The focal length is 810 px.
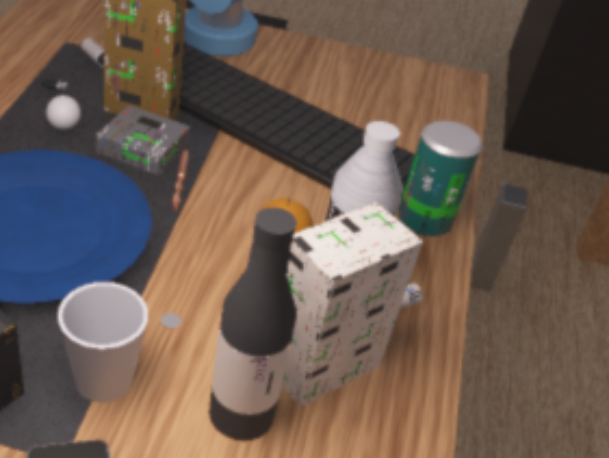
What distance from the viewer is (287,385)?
29.89 inches

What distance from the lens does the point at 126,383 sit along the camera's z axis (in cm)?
71.3

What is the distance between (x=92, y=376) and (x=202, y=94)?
1.719 ft

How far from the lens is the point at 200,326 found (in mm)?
806

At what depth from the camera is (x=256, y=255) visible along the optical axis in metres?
0.596

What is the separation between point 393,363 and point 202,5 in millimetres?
636

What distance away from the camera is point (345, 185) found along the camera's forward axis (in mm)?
779

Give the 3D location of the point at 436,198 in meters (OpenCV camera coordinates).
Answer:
(0.145, -0.033, 0.932)

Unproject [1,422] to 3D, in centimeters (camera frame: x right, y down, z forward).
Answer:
(-26.5, 16.9, 68.1)

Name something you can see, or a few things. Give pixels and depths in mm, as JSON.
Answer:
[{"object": "can", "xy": [438, 179], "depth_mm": 916}, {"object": "box", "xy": [144, 46], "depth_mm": 992}]

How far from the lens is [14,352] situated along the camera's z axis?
0.663 m

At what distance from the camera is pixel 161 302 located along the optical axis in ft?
2.697

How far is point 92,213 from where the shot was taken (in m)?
0.902
